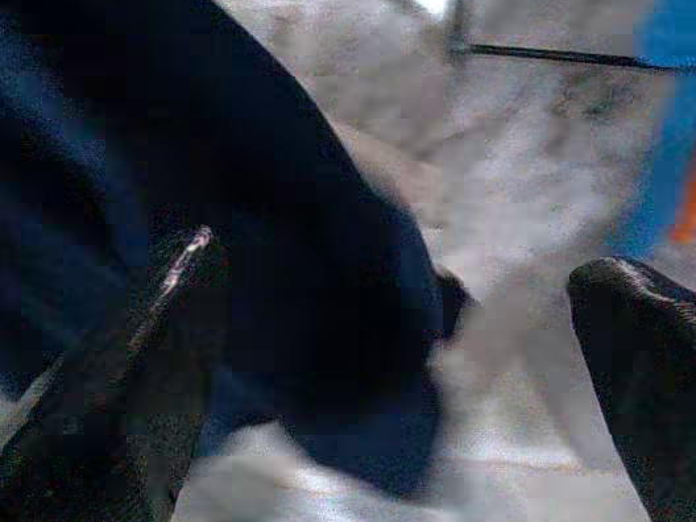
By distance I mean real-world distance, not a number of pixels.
The point at [179, 240] and the point at [452, 472] sit about 65.9 centimetres from each other.
The point at [485, 140] and the point at [593, 497] sit about 62.3 centimetres from each other.
The point at [483, 521] and the point at [585, 298] sit about 62.9 centimetres from each other.
The point at [479, 107] lies at roughly 104.7 centimetres from the camera.
Of the point at [585, 298] and the point at [593, 497], the more remote from the camera is the point at [593, 497].
